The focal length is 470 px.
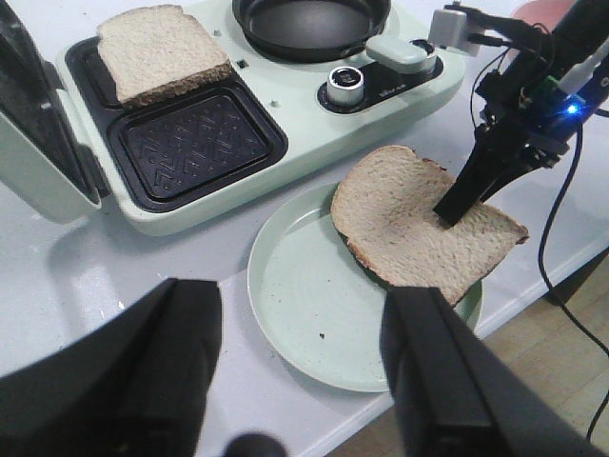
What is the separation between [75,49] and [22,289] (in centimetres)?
24.5

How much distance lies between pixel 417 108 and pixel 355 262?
0.519 feet

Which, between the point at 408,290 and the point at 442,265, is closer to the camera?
the point at 408,290

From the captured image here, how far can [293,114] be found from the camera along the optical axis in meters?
0.421

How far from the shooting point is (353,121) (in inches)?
16.35

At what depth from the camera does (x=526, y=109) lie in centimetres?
29.2

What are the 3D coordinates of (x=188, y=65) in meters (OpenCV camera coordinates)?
(-0.110, -0.134, 0.444)

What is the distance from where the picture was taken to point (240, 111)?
0.432 meters

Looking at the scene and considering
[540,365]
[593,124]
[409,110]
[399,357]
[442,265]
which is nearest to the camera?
[399,357]

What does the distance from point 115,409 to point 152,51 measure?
1.450 ft

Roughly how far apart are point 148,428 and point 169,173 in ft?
1.097

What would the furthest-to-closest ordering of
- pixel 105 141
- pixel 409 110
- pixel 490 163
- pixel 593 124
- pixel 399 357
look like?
pixel 593 124 > pixel 409 110 > pixel 105 141 > pixel 490 163 > pixel 399 357

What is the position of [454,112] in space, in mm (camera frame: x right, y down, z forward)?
(161, -102, 505)

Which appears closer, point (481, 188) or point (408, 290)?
point (408, 290)

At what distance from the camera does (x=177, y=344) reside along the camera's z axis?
89 millimetres

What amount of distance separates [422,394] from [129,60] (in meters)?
0.451

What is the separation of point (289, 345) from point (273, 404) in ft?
0.139

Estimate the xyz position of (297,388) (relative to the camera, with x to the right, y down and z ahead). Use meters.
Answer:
(-0.006, 0.132, 0.341)

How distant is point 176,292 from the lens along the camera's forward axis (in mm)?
109

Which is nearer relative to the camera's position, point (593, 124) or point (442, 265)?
point (442, 265)

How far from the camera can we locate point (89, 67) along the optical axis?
1.529 feet

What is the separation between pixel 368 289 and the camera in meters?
0.380

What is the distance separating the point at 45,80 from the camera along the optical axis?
15.62 inches
